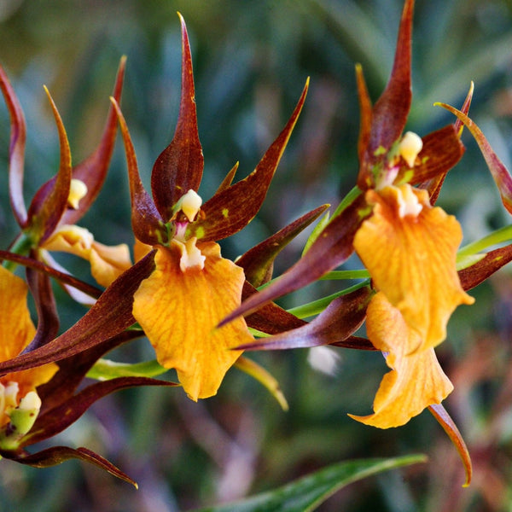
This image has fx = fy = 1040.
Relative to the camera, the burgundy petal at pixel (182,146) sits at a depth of 5.4 inches.
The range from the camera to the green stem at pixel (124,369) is 5.9 inches.
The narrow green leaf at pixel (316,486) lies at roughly 7.1 inches from the camera.
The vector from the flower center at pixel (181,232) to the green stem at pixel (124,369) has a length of 0.9 inches.
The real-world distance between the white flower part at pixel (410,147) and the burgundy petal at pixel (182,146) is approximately 1.2 inches.
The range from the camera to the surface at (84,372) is 5.8 inches.
